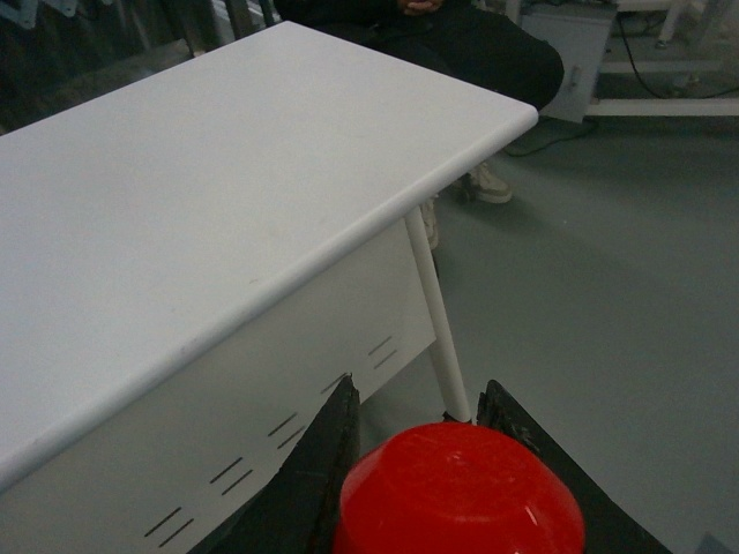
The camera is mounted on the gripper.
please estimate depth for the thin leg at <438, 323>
~81.5 centimetres
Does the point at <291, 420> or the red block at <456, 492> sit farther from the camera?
The point at <291, 420>
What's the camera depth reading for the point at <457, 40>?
~119.4 centimetres
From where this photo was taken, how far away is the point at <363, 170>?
~45.8 centimetres
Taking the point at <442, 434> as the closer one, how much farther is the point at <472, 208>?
~147.5 centimetres
